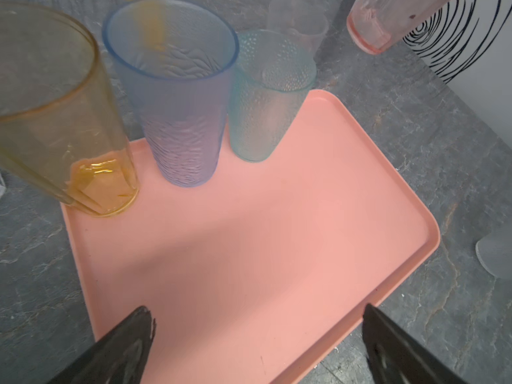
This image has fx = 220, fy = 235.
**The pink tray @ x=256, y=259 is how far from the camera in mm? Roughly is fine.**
233 mm

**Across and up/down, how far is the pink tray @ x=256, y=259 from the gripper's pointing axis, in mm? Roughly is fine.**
right 1 mm / down 78 mm

